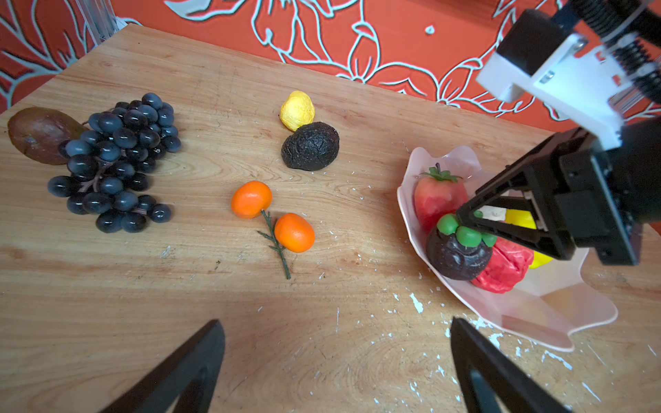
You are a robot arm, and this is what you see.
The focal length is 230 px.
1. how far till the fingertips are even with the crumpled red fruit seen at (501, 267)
approximately 123 millimetres
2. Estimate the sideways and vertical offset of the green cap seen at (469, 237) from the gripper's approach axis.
124 millimetres to the right / 38 millimetres down
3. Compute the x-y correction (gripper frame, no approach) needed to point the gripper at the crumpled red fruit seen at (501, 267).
175 millimetres to the right / 81 millimetres down
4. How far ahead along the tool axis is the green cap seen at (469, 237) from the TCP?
approximately 112 millimetres
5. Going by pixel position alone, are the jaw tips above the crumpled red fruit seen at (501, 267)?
no
